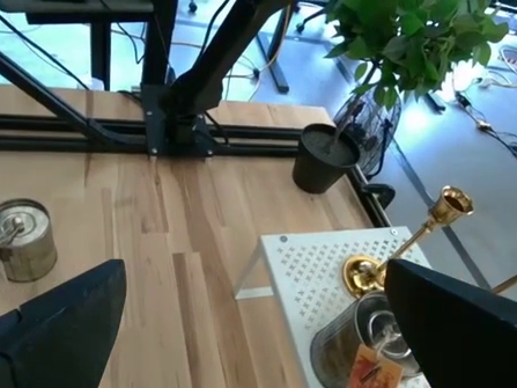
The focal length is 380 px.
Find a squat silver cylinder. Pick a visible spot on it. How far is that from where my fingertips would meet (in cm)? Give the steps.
Where the fingertips would meet: at (264, 273), depth ≈ 10.9 cm
Squat silver cylinder: at (16, 226), depth ≈ 46.4 cm
Ahead = object depth - fingertip depth = 46.4 - 10.9 = 35.5 cm
Right of the fingertips ≈ -27.5 cm
Down from the fingertips ≈ 0.3 cm
Straight-line distance = √(ahead² + right² + down²) = √(35.5² + (-27.5)² + 0.3²) = 44.9 cm
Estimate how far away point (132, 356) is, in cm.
48.8
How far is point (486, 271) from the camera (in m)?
1.971
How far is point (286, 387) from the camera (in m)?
0.512
